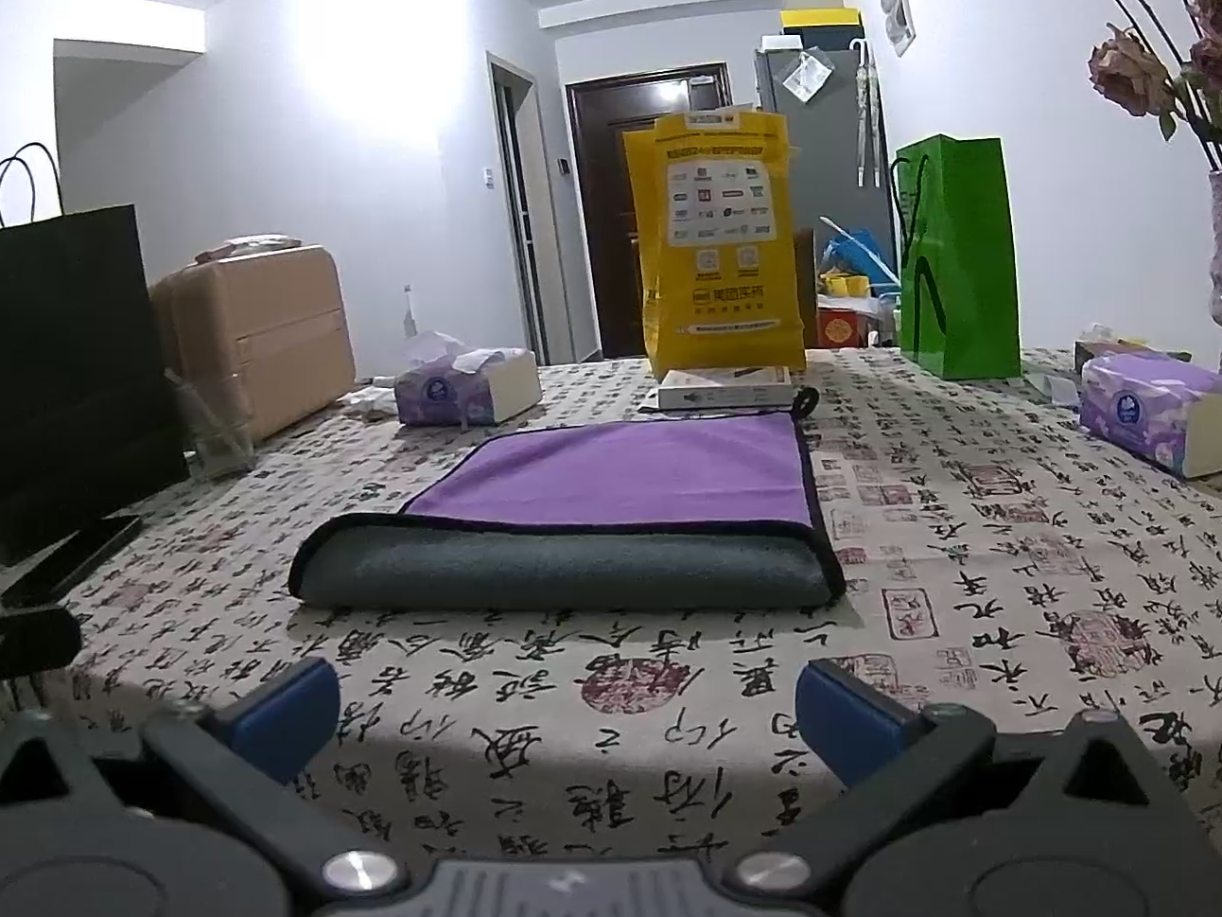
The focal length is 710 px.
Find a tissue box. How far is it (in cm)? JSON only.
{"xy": [481, 386], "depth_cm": 70.5}
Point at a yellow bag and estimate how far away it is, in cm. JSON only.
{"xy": [707, 172], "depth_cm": 67.7}
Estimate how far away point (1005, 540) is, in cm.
33.8
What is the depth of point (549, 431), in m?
0.657
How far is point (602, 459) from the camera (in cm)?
54.9
